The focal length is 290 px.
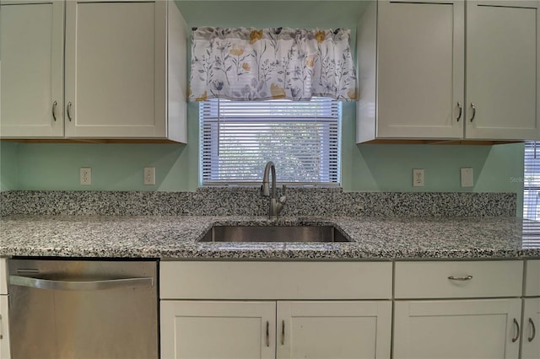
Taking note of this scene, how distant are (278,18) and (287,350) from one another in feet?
5.84

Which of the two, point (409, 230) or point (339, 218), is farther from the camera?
point (339, 218)

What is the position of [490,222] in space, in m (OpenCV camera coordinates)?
(1.23, 0.24, 1.62)

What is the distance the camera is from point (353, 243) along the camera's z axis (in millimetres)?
1184

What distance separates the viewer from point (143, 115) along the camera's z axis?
1.47 m

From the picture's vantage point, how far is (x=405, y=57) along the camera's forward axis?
4.81 ft

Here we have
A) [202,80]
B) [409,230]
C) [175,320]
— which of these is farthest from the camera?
[202,80]

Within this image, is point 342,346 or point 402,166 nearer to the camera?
point 342,346

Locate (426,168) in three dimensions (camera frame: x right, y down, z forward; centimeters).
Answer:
(97, -7, 181)

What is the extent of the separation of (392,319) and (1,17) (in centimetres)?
230

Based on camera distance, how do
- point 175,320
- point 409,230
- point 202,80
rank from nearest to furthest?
point 175,320, point 409,230, point 202,80

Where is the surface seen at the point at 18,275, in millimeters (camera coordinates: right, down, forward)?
(-980, 373, 1134)

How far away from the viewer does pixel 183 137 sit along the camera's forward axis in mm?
1734

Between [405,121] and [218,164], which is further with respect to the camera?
[218,164]

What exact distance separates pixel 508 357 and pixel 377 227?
694mm

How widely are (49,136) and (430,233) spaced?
193cm

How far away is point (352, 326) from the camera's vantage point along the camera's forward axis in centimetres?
113

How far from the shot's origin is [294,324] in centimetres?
113

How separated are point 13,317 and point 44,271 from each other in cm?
23

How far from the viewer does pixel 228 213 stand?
5.87 feet

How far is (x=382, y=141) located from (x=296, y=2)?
0.98 m

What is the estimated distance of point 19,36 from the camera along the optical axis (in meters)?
1.46

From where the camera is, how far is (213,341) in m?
1.13
